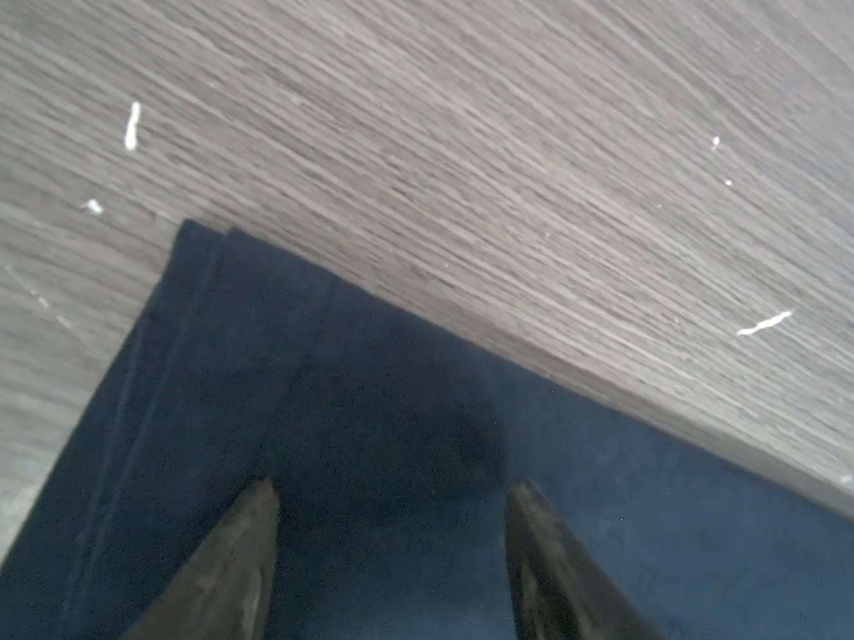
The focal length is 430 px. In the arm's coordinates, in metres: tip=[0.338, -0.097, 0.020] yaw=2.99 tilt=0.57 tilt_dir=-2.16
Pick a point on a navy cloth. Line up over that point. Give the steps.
Navy cloth: pixel (274, 376)
Spot straight below the gripper: (364, 496)
Gap right in the picture ≈ -0.021 m
Gap up in the picture ≈ 0.027 m
Picture right, in the arm's axes = (cos(yaw), sin(yaw)) = (cos(2.99), sin(2.99)) = (-0.989, 0.151)
Picture up, in the arm's axes = (-sin(yaw), cos(yaw)) = (-0.151, -0.989)
Move = gap right × picture right + gap up × picture up = -0.021 × (-0.989, 0.151) + 0.027 × (-0.151, -0.989) = (0.017, -0.030) m
Target = tip + move = (0.338, -0.097) + (0.017, -0.030) = (0.355, -0.127) m
Length of the move = √(0.017² + (-0.030)²) = 0.034 m
Lined up already (within 0.02 m)? 0.034 ≥ 0.02, so no
